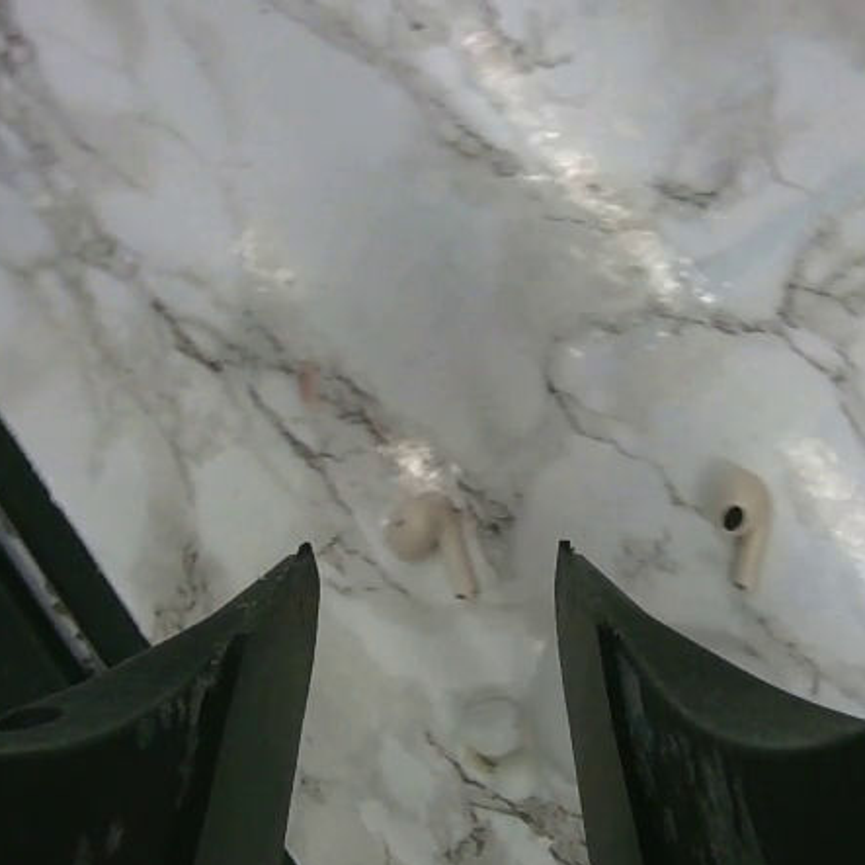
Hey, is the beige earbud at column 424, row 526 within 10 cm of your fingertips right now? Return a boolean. true
